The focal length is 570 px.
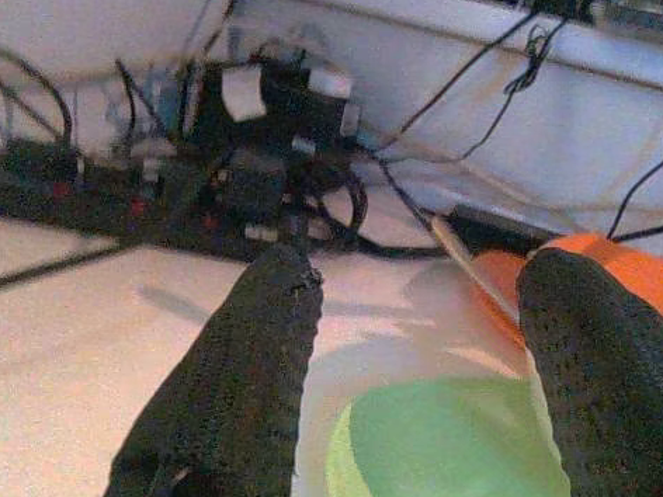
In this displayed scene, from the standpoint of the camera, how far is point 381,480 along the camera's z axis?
0.24m

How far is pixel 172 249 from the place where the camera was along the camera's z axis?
431 millimetres

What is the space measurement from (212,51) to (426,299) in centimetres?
40.4

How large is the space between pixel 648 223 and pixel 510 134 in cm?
16.5

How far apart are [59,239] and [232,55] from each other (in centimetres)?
34.0

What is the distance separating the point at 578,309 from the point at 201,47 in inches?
26.73

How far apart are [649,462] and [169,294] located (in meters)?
0.34

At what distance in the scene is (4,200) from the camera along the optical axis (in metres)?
0.41

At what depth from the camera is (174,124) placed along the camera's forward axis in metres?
0.66

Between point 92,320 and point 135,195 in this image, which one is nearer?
point 92,320

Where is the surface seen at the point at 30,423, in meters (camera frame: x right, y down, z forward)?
(-0.127, 0.074, 0.250)

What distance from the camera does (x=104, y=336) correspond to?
315 mm

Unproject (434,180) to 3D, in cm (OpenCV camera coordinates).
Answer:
(11.7, -7.7, 63.7)

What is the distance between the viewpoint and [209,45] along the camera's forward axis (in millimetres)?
645

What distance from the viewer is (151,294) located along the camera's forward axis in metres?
0.37

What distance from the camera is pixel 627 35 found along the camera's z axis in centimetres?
50.3

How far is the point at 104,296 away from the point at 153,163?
5.34 inches

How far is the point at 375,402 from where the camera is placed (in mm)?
279

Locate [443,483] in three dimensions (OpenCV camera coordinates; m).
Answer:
(0.049, 0.103, 0.245)

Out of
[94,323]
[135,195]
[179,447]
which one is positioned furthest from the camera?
[135,195]

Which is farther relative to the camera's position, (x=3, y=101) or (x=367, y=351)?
(x=3, y=101)

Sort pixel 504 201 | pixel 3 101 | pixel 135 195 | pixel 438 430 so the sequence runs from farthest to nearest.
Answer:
1. pixel 504 201
2. pixel 3 101
3. pixel 135 195
4. pixel 438 430
